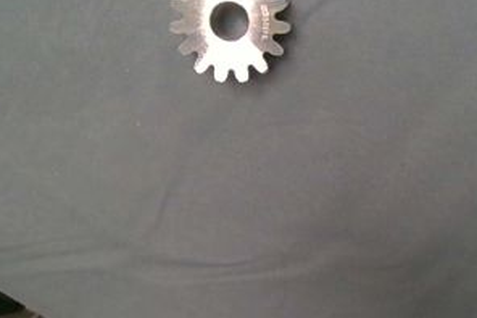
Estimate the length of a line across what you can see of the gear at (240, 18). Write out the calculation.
Physical size: about 4.4 cm
Opposite edges: (179, 18), (277, 18)
Size in pixels = 277 - 179 = 98 px
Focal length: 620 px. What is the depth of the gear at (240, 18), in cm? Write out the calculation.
Distance = focal length * physical size / size in pixels = 620 * 4.4 / 98 = 27.8 cm
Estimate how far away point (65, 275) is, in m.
0.332
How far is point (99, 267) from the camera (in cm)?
33.0
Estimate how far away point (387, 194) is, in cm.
31.4
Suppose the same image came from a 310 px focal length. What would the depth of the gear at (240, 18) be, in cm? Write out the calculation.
Distance = focal length * physical size / size in pixels = 310 * 4.4 / 98 = 13.9 cm
